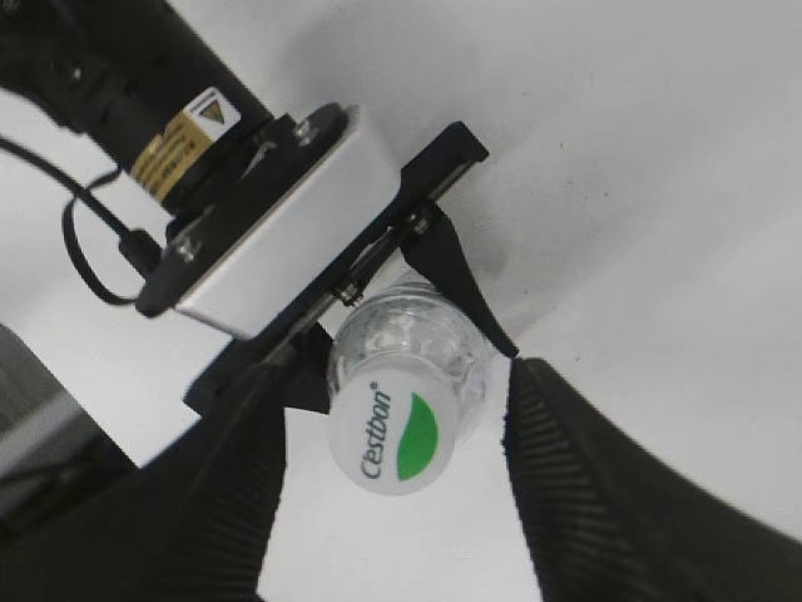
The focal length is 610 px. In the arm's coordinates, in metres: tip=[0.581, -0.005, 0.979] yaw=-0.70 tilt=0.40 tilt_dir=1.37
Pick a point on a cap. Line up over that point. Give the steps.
Cap: pixel (391, 435)
Where the gripper would land: (428, 358)
Offset right in the image ≈ -0.009 m
Offset up in the image ≈ -0.020 m
Image right, in the arm's axes = (cos(yaw), sin(yaw)) = (cos(-0.70), sin(-0.70)) = (0.765, -0.644)
Image up, in the arm's axes = (-sin(yaw), cos(yaw)) = (0.644, 0.765)
Move = offset right × image right + offset up × image up = -0.009 × (0.765, -0.644) + (-0.020) × (0.644, 0.765) = (-0.020, -0.010) m
New position = tip + move = (0.581, -0.005) + (-0.020, -0.010) = (0.561, -0.015) m
Distance to move = √((-0.020)² + (-0.010)²) = 0.022 m
Lined up before moving (within 0.02 m)? 0.022 ≥ 0.02, so no
